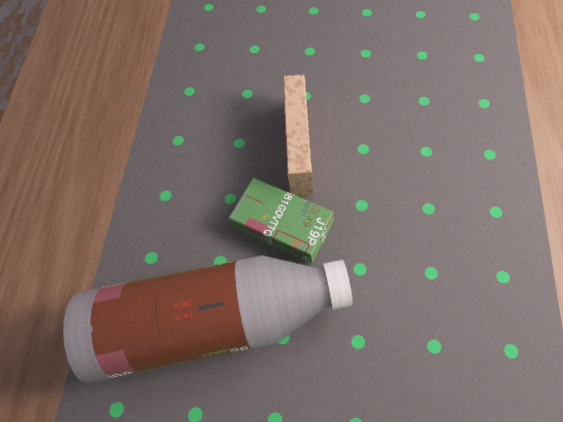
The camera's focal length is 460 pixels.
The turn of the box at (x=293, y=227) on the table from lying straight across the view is 28 degrees.
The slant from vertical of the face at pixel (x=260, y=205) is 90 degrees.
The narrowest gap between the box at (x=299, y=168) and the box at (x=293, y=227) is 0.2 inches.
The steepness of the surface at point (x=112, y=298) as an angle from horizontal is 27 degrees.
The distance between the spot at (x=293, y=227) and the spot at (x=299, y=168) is 1.7 inches.
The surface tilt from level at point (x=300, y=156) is 0 degrees.
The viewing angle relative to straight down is 25 degrees.
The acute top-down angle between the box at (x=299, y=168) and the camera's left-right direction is 88 degrees.
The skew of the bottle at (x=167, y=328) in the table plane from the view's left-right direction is 10 degrees.
